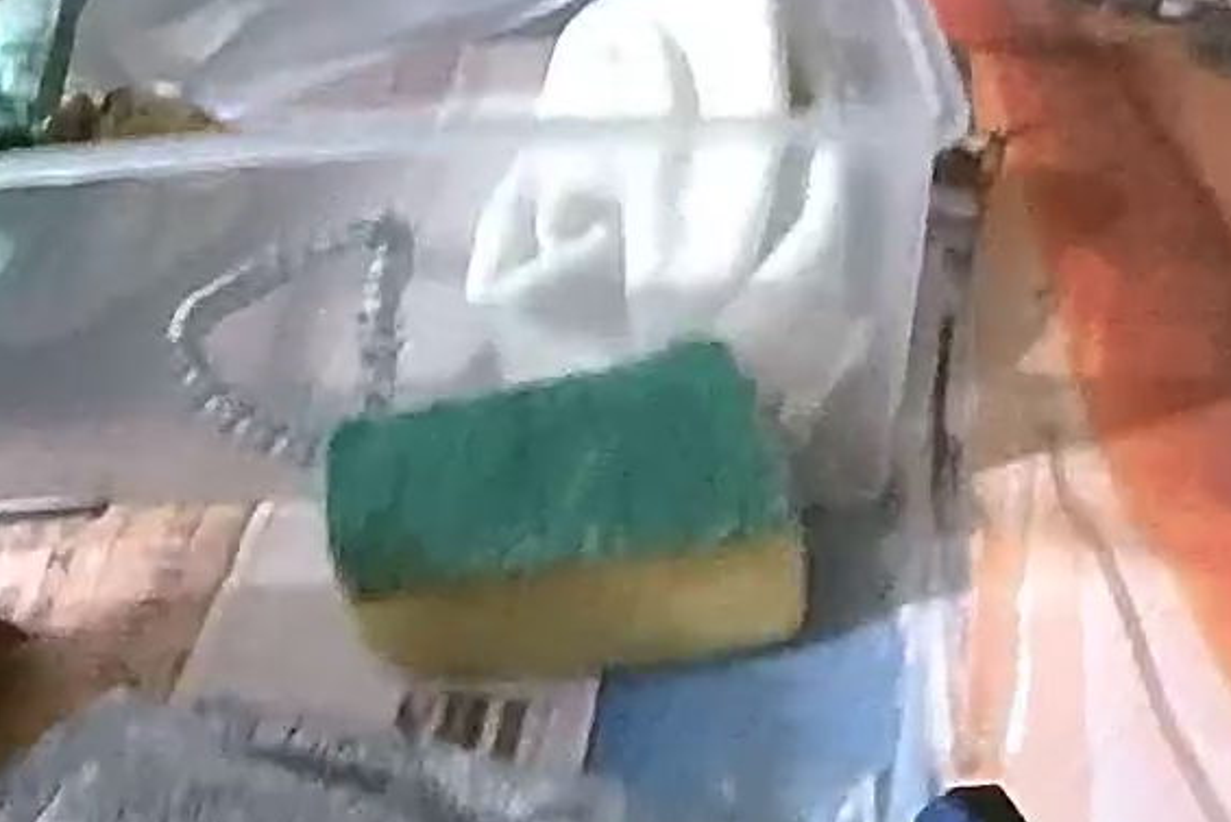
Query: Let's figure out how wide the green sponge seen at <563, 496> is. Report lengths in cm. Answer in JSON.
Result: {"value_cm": 4.3}
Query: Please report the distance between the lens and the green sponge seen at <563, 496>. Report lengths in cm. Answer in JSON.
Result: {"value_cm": 18.1}
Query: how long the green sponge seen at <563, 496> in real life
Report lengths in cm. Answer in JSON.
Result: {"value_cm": 6.2}
